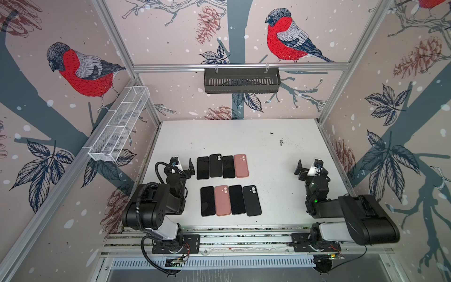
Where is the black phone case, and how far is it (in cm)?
(252, 202), 86.3 cm
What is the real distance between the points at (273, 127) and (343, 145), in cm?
43.3
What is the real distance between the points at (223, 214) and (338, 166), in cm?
75.1
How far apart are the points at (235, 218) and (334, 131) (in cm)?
84.7
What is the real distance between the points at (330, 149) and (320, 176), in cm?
51.0
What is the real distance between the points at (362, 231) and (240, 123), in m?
0.940
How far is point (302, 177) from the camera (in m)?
0.825
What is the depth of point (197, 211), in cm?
84.4
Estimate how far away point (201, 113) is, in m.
1.260
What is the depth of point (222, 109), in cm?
122.8
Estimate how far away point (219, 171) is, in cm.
97.7
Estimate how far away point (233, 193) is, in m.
0.889
